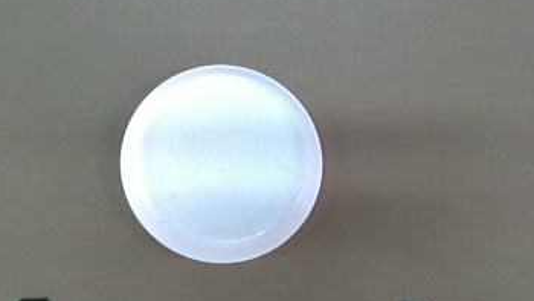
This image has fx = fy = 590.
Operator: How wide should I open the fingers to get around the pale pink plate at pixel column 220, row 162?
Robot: 185 mm.
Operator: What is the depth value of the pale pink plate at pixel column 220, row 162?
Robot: 556 mm.
